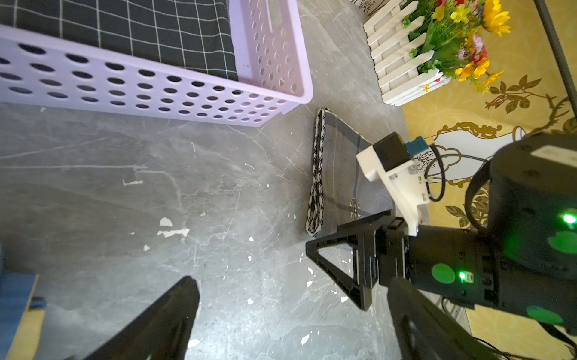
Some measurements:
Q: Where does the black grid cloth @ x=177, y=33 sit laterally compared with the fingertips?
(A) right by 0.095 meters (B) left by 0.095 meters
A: B
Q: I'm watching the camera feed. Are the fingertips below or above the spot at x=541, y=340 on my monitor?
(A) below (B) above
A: B
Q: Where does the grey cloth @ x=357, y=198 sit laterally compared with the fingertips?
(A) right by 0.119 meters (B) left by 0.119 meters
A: A
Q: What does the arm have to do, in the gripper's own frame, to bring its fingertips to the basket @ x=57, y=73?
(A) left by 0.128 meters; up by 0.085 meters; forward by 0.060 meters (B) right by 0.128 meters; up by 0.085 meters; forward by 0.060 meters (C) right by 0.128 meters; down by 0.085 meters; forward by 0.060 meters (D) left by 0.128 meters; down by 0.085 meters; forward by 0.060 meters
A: A
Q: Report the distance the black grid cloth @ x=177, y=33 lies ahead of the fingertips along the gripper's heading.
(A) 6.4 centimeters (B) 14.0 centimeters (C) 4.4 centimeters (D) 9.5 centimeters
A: B
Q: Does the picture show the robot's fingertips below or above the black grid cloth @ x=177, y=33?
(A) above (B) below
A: B
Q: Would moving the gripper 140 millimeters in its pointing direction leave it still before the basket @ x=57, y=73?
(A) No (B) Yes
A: A
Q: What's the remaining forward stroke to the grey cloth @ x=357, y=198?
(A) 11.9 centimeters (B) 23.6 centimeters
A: B
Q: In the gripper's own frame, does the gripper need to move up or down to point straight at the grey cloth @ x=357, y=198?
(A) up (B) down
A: B
